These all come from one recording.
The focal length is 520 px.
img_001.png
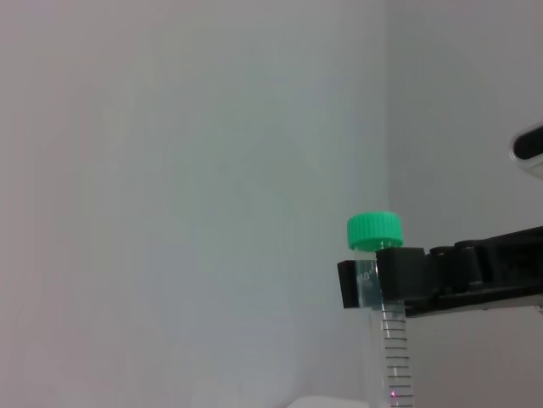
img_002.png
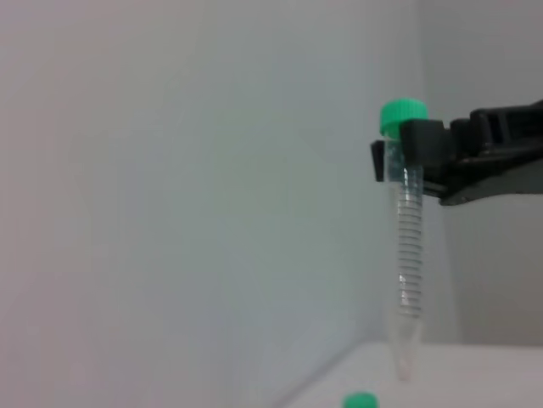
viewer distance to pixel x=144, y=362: 42.6 cm
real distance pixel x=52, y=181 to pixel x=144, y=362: 16.3 cm
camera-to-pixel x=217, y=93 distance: 50.2 cm
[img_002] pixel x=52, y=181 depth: 38.6 cm
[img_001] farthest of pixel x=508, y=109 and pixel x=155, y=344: pixel x=508, y=109
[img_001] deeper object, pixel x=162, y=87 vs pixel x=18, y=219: pixel x=162, y=87
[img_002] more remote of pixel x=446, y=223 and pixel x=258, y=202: pixel x=446, y=223
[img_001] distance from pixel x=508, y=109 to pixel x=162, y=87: 47.3 cm
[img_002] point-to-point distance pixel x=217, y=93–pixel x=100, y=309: 22.9 cm
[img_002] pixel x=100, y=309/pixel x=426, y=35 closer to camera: pixel x=100, y=309
